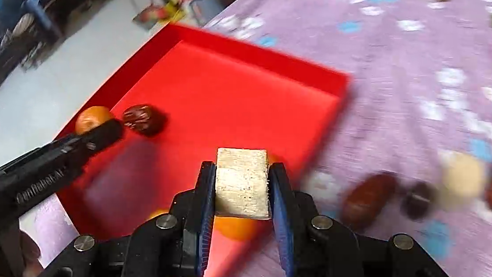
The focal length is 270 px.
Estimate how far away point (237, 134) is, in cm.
24.1
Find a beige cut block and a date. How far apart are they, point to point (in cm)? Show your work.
Beige cut block: pixel (242, 183), depth ≈ 10.1 cm
Date: pixel (144, 119), depth ≈ 24.9 cm
Offset across the image ≈ 9.3 cm
Depth offset = 24.9 - 10.1 = 14.8 cm
Distance = √(offset across the image² + depth offset²) = √(9.3² + 14.8²) = 17.5 cm
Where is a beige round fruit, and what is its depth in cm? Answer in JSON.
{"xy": [461, 179], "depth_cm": 12.9}
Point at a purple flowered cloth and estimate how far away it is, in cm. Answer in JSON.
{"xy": [443, 81], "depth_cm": 21.0}
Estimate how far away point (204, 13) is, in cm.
165.5
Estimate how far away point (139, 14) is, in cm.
225.2
